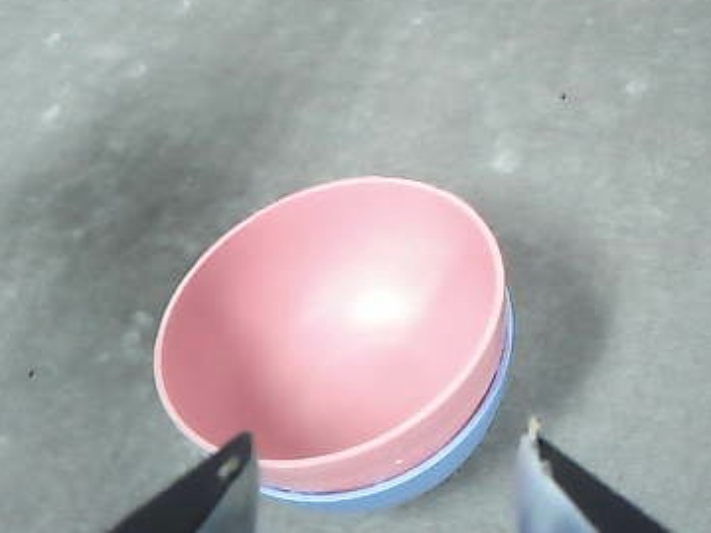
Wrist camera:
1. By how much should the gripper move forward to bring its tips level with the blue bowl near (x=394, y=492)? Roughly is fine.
Still 17 centimeters.
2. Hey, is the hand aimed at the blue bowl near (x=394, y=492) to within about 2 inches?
Nope
